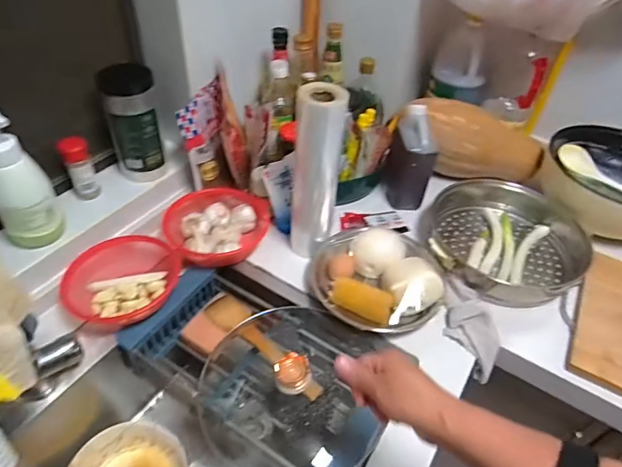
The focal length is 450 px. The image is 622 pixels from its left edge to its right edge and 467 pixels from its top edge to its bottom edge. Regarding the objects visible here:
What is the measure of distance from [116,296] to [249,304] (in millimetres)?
211

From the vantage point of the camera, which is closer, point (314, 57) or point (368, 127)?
point (368, 127)

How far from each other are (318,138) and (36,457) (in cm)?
60.9

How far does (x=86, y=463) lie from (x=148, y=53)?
2.167ft

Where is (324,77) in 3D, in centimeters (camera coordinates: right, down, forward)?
(2.8, -32.6, 93.5)

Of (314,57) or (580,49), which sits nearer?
(314,57)

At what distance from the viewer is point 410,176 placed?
0.848 metres

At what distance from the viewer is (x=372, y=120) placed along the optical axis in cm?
86.0

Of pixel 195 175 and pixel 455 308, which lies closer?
pixel 455 308

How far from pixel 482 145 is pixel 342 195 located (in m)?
0.296

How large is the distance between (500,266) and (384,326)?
0.846 feet

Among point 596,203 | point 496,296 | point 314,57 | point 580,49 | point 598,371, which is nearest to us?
point 598,371

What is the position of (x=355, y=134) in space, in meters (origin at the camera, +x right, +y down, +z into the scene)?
(0.079, -0.177, 0.799)

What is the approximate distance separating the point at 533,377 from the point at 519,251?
0.779ft

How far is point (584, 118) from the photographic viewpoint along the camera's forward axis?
4.533ft

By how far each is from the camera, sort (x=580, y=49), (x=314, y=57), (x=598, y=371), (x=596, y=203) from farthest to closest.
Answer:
(x=580, y=49) > (x=314, y=57) > (x=596, y=203) > (x=598, y=371)

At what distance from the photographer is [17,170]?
59.8cm

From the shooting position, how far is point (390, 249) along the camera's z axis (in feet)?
2.422

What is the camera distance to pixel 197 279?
747mm

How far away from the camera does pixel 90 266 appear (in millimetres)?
690

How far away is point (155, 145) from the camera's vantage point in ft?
2.483

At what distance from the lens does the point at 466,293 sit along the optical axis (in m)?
0.723

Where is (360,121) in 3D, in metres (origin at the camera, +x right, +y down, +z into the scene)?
(0.093, -0.214, 0.853)
